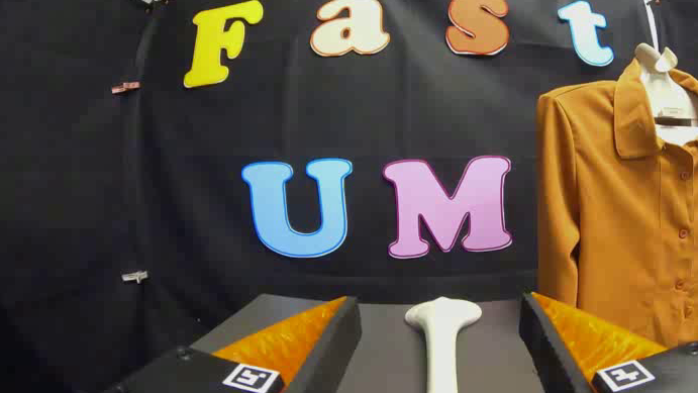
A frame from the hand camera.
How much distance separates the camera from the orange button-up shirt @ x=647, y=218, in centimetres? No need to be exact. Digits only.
30
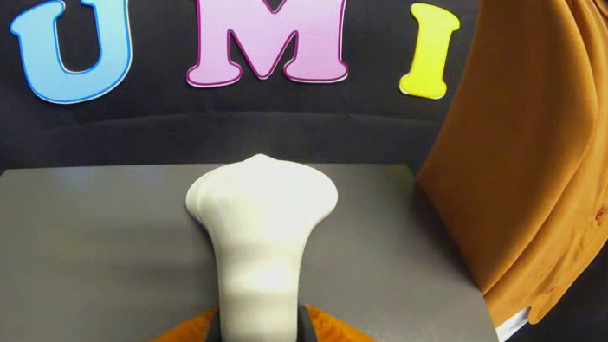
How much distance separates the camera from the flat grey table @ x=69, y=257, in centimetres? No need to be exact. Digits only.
15
